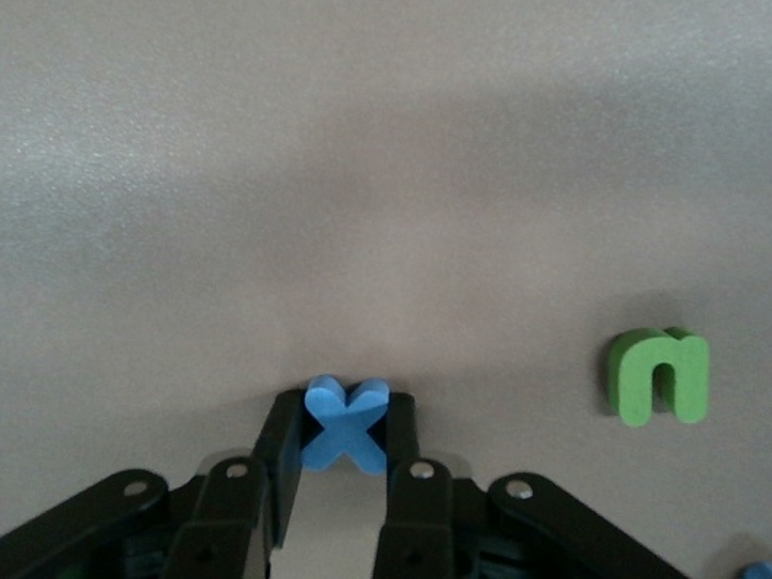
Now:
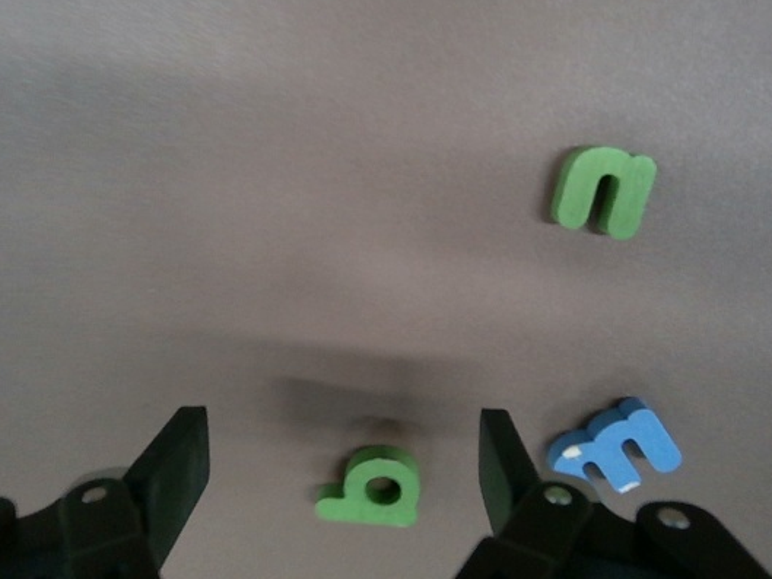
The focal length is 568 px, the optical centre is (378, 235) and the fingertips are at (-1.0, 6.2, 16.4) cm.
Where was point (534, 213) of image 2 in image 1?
[594, 407]
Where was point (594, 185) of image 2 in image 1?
[649, 377]
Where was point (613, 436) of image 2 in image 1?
out of view
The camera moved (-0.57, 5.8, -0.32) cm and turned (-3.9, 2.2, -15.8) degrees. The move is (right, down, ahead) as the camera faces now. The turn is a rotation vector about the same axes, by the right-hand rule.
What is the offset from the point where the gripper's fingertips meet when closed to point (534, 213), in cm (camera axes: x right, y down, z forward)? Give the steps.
Same point in image 1: (594, 407)
Lens distortion: small
Corrected for the turn = (594, 407) rotated by (3.9, -2.2, 15.8) degrees = (518, 412)
Shift in y = 412 − 213 = 199 px
Pixels from centre = 412 − 235 = 177 px
Depth = (focal length × move down − pixels from centre × move ahead) ÷ shift = (568 × 5.8 − 177 × (-0.32)) ÷ 199 = (3294.4 − (-56.64)) ÷ 199 = 3351.04 ÷ 199 = 16.8 cm
Right of the camera = (x − centre x) × depth ÷ focal length = (534 − 378) × 16.8 ÷ 568 = 4.6 cm
Down from the camera = (y − centre y) × depth ÷ focal length = (213 − 235) × 16.8 ÷ 568 = -0.7 cm
From the fingertips = (right, down, depth) − fingertips = (4.6, -0.7, 16.8) − (-1.0, 6.2, 16.4) = (5.6, -6.9, 0.4) cm
Would closing now pinch that exact spot? no
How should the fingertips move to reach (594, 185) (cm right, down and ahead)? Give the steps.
Same point in image 1: (649, 377)
Lens distortion: small
Corrected for the turn = (649, 377) rotated by (3.9, -2.2, 15.8) degrees = (577, 398)
Shift in y = 398 − 185 = 213 px
Pixels from centre = 398 − 235 = 163 px
Depth = (focal length × move down − pixels from centre × move ahead) ÷ shift = (568 × 5.8 − 163 × (-0.32)) ÷ 213 = (3294.4 − (-52.16)) ÷ 213 = 3346.56 ÷ 213 = 15.7 cm
Right of the camera = (x − centre x) × depth ÷ focal length = (594 − 378) × 15.7 ÷ 568 = 6.0 cm
Down from the camera = (y − centre y) × depth ÷ focal length = (185 − 235) × 15.7 ÷ 568 = -1.4 cm
From the fingertips = (right, down, depth) − fingertips = (6.0, -1.4, 15.7) − (-1.0, 6.2, 16.4) = (7.0, -7.6, -0.7) cm
Would closing now pinch that exact spot? no
